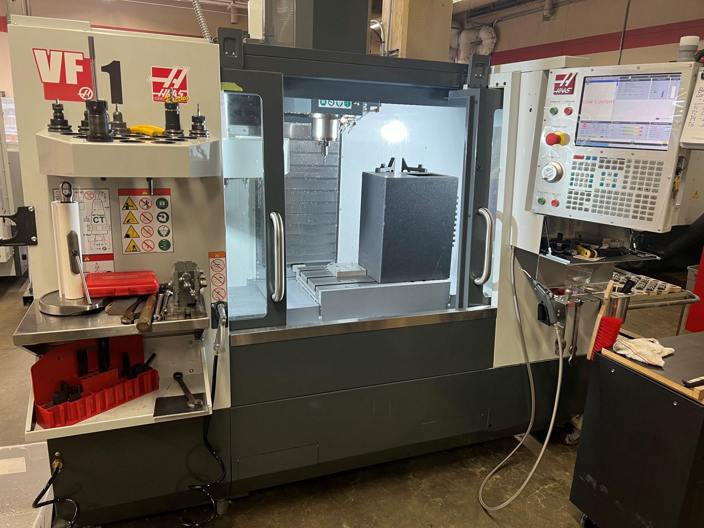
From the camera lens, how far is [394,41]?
84.0 inches

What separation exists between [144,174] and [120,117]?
324 mm

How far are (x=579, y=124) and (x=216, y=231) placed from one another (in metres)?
1.38

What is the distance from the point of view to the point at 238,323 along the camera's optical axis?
70.2 inches

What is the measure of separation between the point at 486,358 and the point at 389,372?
0.47 metres

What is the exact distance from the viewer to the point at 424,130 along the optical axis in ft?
8.00

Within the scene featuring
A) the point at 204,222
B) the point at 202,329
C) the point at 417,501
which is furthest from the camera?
the point at 417,501

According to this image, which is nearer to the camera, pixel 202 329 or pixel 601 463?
pixel 202 329

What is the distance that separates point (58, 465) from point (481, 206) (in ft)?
5.93

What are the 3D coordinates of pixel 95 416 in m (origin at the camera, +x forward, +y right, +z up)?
(1.43, -0.75, -0.44)

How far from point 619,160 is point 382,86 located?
0.94 m

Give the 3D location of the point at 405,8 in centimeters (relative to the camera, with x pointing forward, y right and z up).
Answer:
(204, 22, 106)

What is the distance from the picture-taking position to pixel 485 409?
7.30 ft

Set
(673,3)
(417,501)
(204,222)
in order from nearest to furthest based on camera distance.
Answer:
(204,222)
(417,501)
(673,3)

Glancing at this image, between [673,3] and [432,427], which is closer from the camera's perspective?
[432,427]

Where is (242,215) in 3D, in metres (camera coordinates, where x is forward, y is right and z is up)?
(1.81, -0.40, 0.18)

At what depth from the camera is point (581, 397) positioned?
2400 mm

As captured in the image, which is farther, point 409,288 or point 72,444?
point 409,288

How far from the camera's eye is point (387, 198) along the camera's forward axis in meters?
2.11

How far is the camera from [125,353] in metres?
1.55

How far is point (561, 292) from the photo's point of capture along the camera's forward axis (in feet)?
7.14

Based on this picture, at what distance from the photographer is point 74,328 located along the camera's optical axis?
1.22 m

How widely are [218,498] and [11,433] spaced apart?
1414 millimetres
